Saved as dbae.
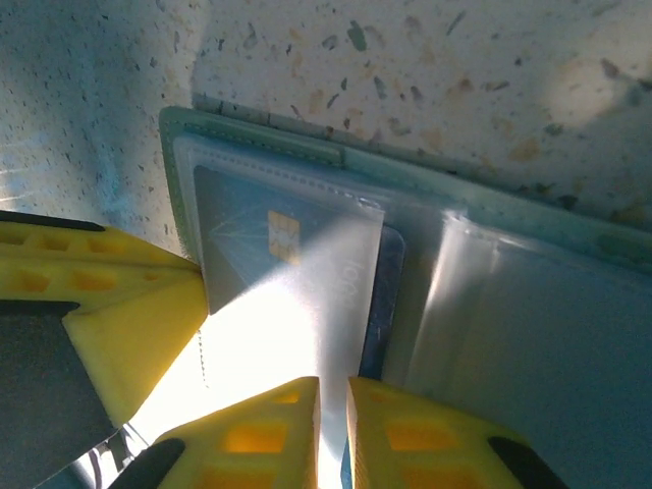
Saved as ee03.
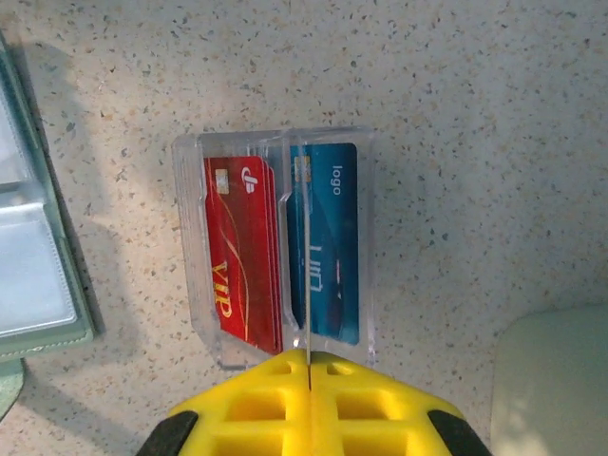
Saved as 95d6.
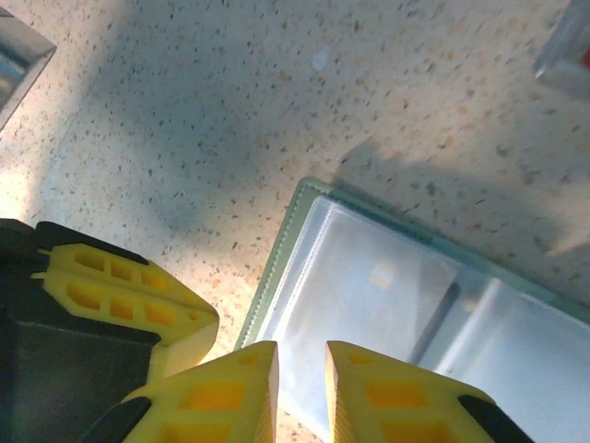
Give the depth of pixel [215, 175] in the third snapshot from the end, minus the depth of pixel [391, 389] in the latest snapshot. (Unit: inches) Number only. 0.9
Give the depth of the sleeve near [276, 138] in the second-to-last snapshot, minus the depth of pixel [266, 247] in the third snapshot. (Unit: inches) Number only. -1.3
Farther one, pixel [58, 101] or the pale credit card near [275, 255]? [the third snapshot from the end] pixel [58, 101]
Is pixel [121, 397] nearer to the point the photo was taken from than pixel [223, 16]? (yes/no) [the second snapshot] no
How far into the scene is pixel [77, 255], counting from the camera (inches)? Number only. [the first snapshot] 4.1
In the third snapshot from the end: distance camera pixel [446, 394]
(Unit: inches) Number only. 2.9
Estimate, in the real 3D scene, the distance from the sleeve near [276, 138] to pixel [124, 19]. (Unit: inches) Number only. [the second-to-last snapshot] 4.0
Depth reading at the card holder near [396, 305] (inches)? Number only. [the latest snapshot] 5.4
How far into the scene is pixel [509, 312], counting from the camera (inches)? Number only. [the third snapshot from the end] 2.4
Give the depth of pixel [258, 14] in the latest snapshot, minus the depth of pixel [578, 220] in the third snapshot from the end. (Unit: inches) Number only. 4.5
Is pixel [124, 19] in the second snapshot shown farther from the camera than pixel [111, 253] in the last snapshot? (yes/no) yes
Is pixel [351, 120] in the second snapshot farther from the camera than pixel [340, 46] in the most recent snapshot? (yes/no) yes
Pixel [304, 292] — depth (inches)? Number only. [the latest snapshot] 6.1
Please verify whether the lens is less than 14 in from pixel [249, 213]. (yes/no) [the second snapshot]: yes
